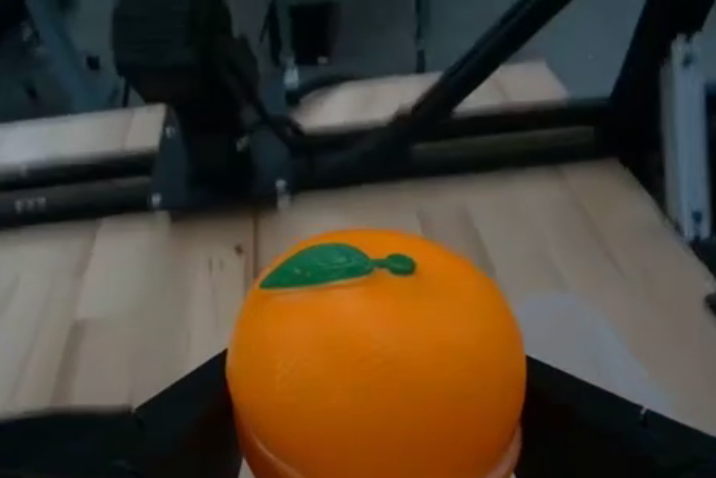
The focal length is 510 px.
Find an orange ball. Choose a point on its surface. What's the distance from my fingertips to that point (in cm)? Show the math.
Where the fingertips would meet: pixel (373, 378), depth ≈ 11.0 cm
Orange ball: pixel (377, 363), depth ≈ 7.5 cm
Ahead = object depth - fingertip depth = 7.5 - 11.0 = -3.5 cm
Right of the fingertips ≈ -0.3 cm
Down from the fingertips ≈ -0.8 cm
Distance = √(ahead² + right² + down²) = √((-3.5)² + (-0.3)² + (-0.8)²) = 3.6 cm
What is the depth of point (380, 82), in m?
0.59
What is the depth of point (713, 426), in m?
0.30
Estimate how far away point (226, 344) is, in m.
0.36
